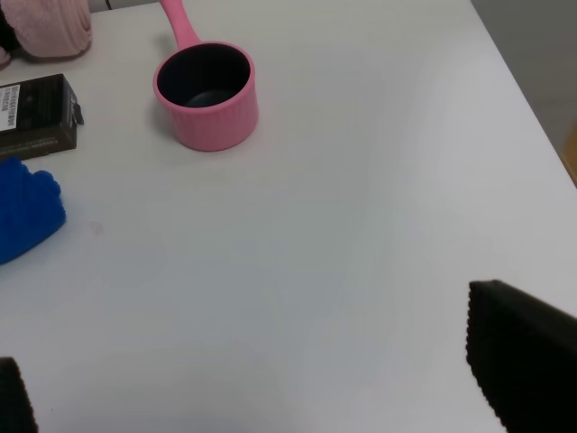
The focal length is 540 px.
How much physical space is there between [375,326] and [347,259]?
2.11 inches

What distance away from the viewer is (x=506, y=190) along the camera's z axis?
0.410m

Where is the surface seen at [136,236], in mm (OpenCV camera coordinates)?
(-110, 12, 401)

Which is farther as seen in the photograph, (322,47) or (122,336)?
(322,47)

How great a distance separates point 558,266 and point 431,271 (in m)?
0.084

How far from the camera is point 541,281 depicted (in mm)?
359

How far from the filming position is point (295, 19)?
22.56 inches

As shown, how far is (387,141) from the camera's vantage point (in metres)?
0.451

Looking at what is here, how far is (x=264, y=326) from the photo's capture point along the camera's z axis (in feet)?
1.146

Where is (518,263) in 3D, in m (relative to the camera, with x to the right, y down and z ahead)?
(0.156, 0.029, 0.369)

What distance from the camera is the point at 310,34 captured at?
0.554 metres

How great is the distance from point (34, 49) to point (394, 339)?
16.89 inches

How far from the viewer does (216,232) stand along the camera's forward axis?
1.313 ft

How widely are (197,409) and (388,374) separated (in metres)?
0.114

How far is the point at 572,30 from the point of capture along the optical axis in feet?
2.621

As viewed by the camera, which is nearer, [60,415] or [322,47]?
[60,415]

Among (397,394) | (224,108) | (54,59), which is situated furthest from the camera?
(54,59)

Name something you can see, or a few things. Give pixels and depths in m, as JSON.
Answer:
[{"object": "pink pot", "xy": [206, 95], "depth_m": 0.487}]
